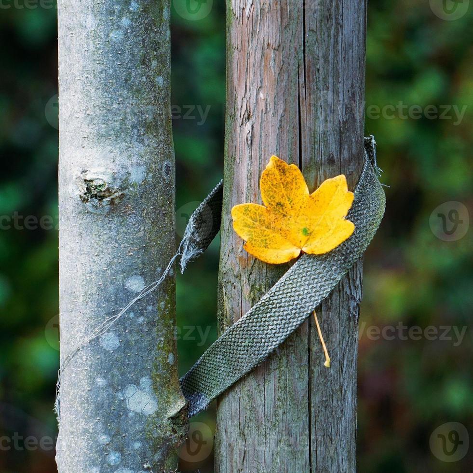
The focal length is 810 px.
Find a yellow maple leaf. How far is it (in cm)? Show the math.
Position in the image: (294, 215)
Edge pixels: (233, 227), (351, 204)
Apparent size = √((351 − 233)² + (227 − 204)²) = 120 px
Physical size ≈ 6.9 cm
Depth = focal length × physical size / apparent size = 810 × 6.9 / 120 = 46.6 cm
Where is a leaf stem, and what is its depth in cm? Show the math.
Position in the image: (322, 342)
Edge pixels: (314, 310), (329, 367)
Apparent size = √((329 − 314)² + (367 − 310)²) = 59 px
Physical size ≈ 3.4 cm
Depth = focal length × physical size / apparent size = 810 × 3.4 / 59 = 46.7 cm
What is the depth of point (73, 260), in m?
0.473
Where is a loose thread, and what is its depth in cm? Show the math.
Position in the image: (109, 325)
Edge pixels: (54, 409), (184, 242)
Apparent size = √((184 − 54)² + (409 − 242)²) = 212 px
Physical size ≈ 12.4 cm
Depth = focal length × physical size / apparent size = 810 × 12.4 / 212 = 47.4 cm
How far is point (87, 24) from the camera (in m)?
0.457
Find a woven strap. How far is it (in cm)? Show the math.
Position in the image: (280, 296)
Edge pixels: (184, 395), (377, 169)
Apparent size = √((377 − 184)² + (395 − 169)²) = 297 px
Physical size ≈ 17.5 cm
Depth = focal length × physical size / apparent size = 810 × 17.5 / 297 = 47.7 cm
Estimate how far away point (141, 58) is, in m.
0.463
